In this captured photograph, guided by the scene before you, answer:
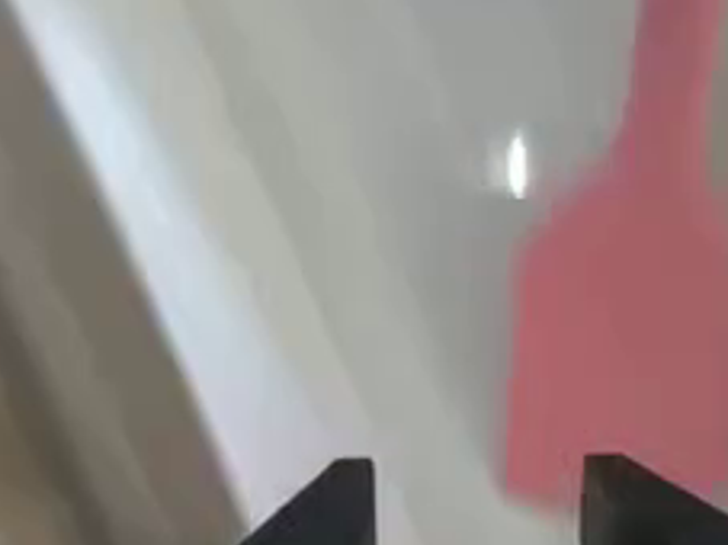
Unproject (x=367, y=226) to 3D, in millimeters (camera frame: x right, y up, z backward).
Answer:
(1, 8, -188)

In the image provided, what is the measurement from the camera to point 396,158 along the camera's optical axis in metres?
0.185

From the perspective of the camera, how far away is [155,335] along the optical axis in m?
0.203

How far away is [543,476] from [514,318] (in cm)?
2.9

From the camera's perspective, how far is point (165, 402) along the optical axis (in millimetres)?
204

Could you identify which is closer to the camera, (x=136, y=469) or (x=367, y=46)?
(x=367, y=46)

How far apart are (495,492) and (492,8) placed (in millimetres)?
85

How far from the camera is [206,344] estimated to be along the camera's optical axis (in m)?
0.200

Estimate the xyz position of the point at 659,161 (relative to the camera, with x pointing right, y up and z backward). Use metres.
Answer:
(0.050, 0.018, -0.175)

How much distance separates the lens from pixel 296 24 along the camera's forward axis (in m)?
0.187

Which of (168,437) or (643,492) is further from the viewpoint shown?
(168,437)

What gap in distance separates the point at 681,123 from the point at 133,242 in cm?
10.3

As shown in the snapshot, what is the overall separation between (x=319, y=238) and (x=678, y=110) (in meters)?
0.066

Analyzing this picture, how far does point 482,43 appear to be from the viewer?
18.0 centimetres

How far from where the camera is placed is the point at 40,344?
0.209 meters

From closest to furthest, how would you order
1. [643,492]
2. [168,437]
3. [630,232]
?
[643,492]
[630,232]
[168,437]

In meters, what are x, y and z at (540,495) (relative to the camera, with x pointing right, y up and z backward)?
(0.032, -0.040, -0.187)

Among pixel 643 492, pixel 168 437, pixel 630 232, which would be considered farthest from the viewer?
pixel 168 437

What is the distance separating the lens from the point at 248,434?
0.200 metres

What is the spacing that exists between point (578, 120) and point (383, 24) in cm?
3.8

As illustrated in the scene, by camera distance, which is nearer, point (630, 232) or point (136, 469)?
point (630, 232)

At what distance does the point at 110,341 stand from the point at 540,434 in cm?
8.5

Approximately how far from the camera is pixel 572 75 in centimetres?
17.7
